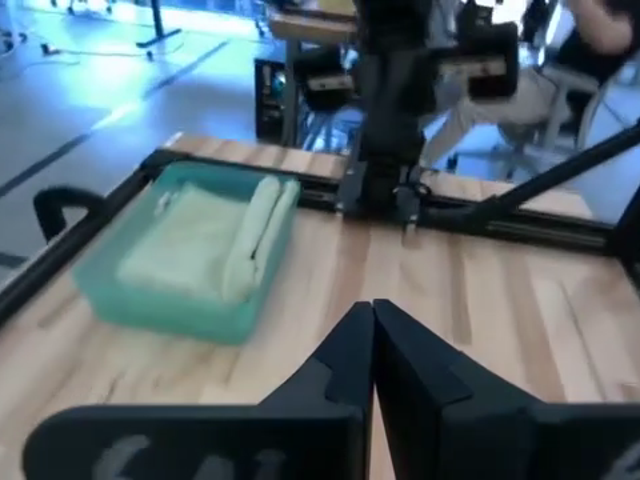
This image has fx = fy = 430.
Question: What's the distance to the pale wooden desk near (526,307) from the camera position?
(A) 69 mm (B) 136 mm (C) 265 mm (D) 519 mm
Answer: (D)

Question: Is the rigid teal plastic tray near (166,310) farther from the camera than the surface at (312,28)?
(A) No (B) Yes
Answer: (A)

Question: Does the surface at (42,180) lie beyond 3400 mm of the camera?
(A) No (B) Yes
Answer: (A)

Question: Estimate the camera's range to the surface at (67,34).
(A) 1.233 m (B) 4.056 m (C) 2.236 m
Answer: (B)

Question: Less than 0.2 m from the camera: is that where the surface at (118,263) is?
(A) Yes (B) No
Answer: (B)

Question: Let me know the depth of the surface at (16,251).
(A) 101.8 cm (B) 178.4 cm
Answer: (B)

